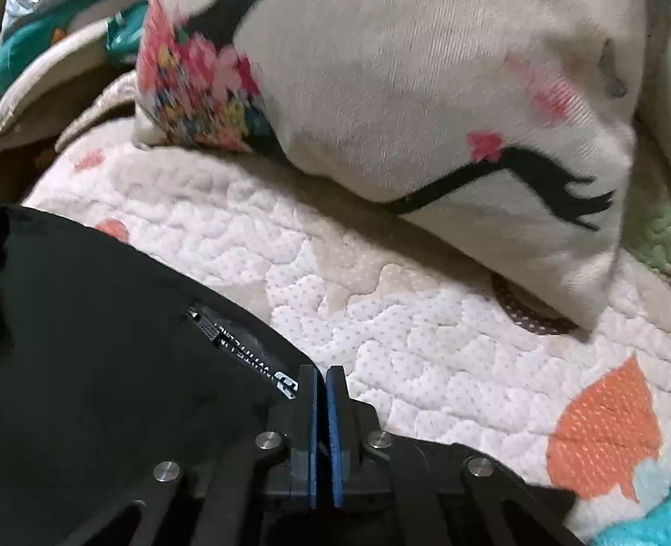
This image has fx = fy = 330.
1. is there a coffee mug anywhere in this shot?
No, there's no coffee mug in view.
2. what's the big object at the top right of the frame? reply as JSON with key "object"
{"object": "cushion"}
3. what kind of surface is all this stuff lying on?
It's lying on a pale quilted cover with a colourful printed pattern.
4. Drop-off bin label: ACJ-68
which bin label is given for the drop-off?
The drop-off bin label is ACJ-68.
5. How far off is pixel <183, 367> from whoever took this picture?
Approximately 14.0 centimeters.
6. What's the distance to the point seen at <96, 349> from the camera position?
Approximately 14.0 centimeters.
